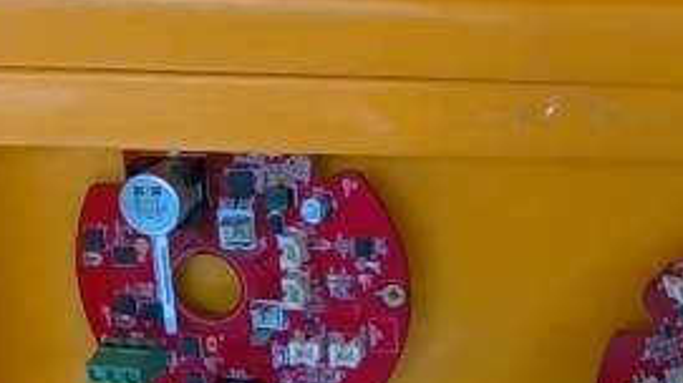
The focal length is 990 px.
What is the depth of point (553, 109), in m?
0.19
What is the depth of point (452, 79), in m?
0.19
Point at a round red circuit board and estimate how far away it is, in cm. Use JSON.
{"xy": [318, 311], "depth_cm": 25.8}
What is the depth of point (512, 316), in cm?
27.3
